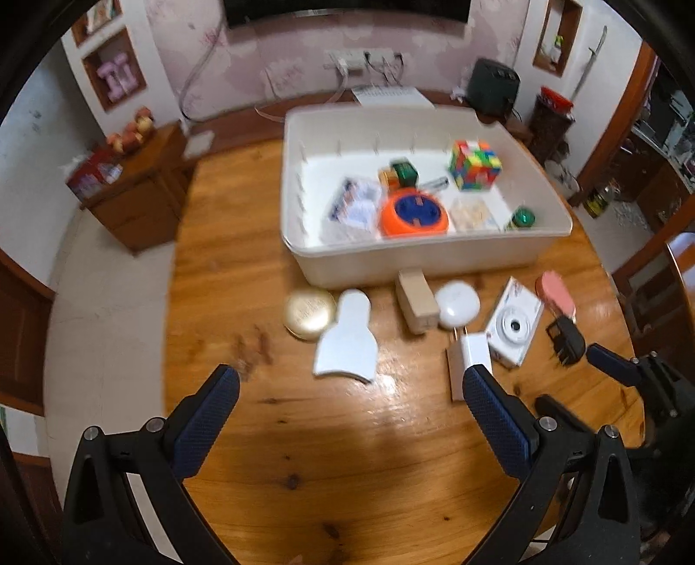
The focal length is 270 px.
What's the camera-distance offset of point column 517, row 123 beyond point column 276, row 376? Answer in mm. Leave out the unit. 751
What's the depth of point column 521, row 256 in this frame? Answer in mm. Leave out the unit. 255
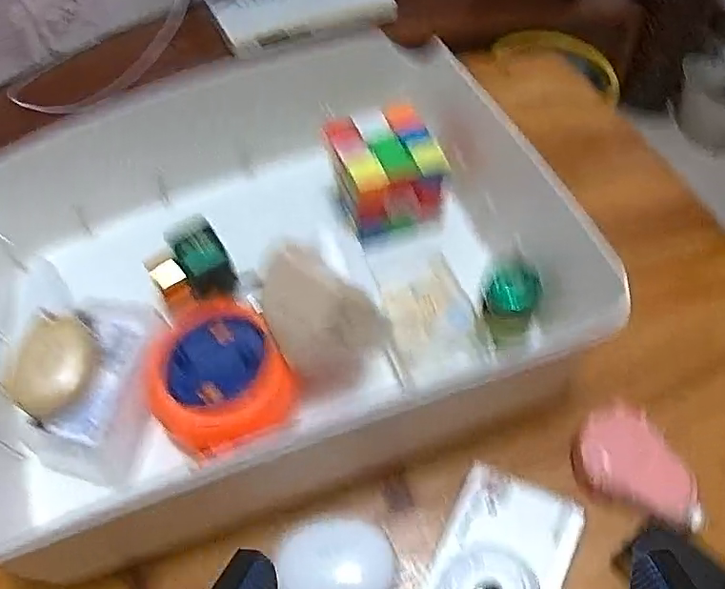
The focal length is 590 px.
What's the camera-distance offset of point column 441, row 202 beyond point column 456, row 363? Answer in mm. Leave out the unit. 45
What's the depth of point column 531, row 287 in this frame? Answer in mm. Leave out the unit. 272
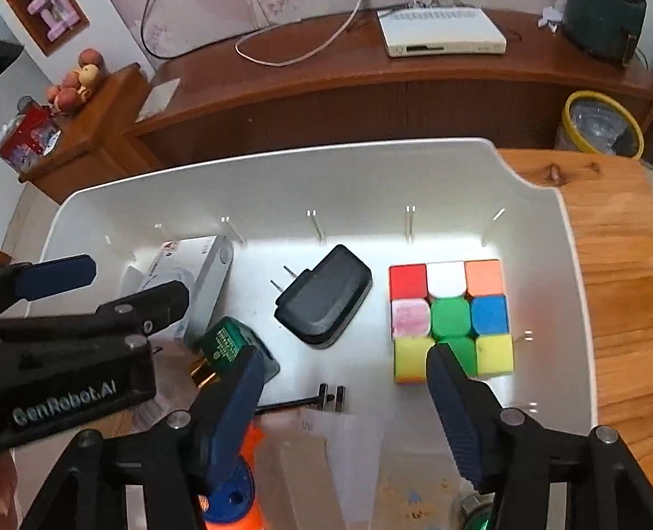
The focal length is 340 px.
What's the camera-distance offset of point column 115, row 159 beyond point column 475, row 187? Answer in mm. Leave out the unit. 698
What's the depth of point column 541, row 301 in this frame? Answer in mm. Leave out the unit. 136
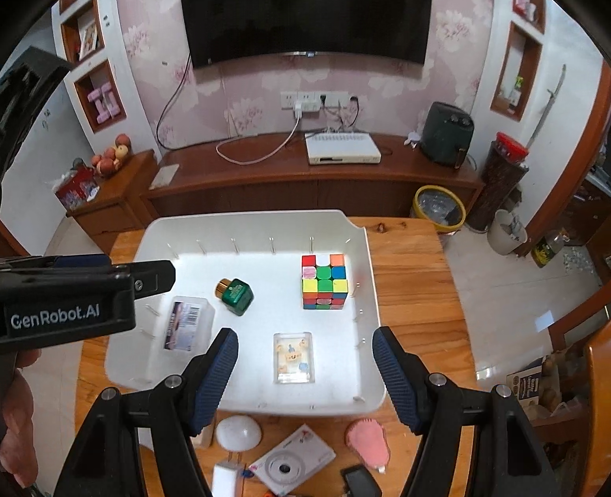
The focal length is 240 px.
What's the camera-distance offset of point column 479, row 186 beyond point column 406, row 391? Answer in mm. Leave out the unit. 913
What's the depth of point column 106, row 320 in this frame? Answer in mm. Leave out the unit. 57
